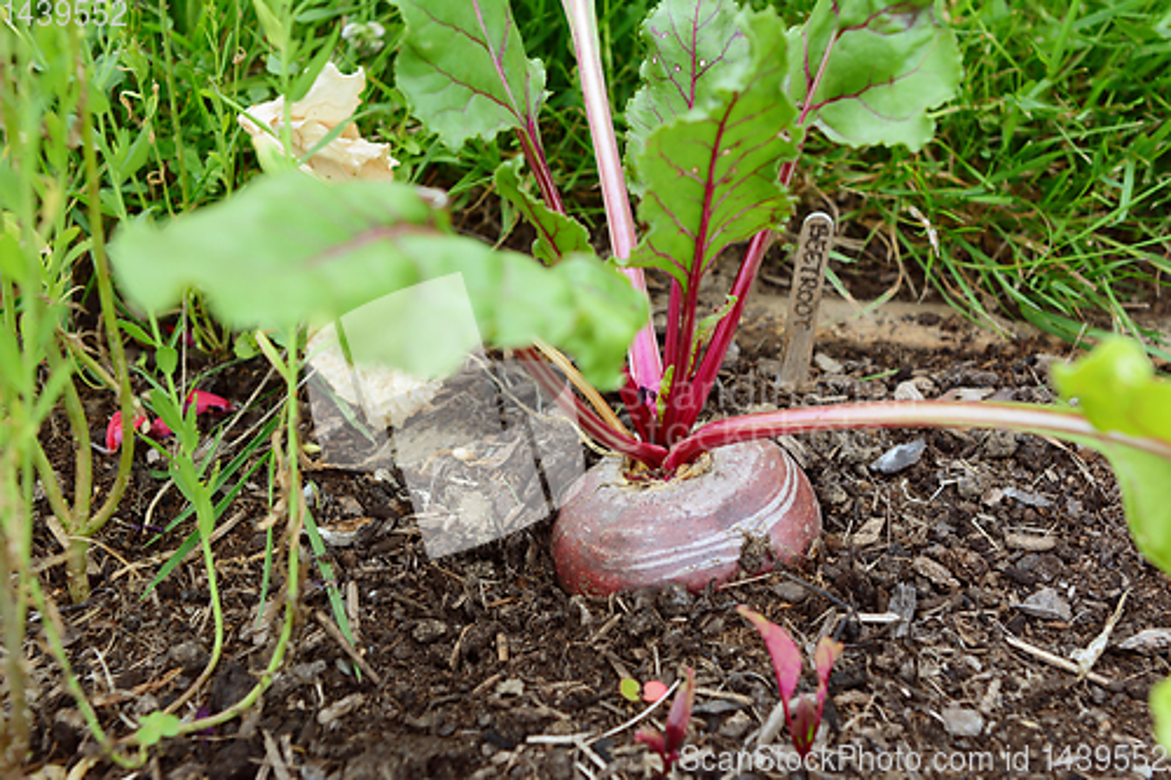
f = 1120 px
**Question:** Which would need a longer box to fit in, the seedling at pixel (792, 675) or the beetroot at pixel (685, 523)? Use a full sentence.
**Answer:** Of the seedling at pixel (792, 675) and the beetroot at pixel (685, 523), the one you would call bigger is the beetroot.

